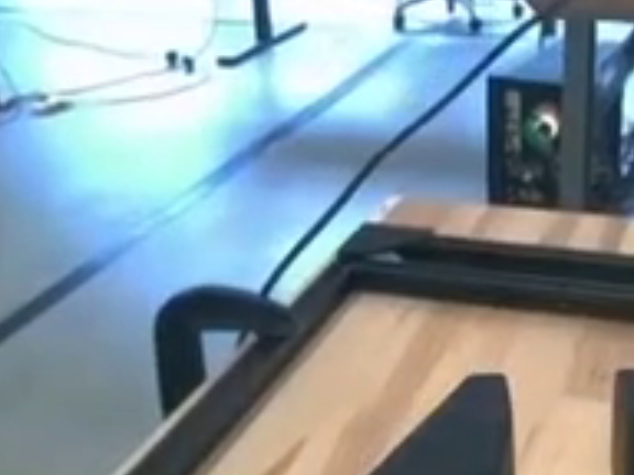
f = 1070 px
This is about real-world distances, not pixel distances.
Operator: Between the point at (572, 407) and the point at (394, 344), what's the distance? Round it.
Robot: Approximately 14 centimeters.
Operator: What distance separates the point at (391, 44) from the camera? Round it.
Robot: The camera is 509 centimeters from the point at (391, 44).
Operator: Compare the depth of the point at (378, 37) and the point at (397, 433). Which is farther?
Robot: The point at (378, 37).
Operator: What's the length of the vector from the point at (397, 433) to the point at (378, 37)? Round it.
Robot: ~470 centimeters
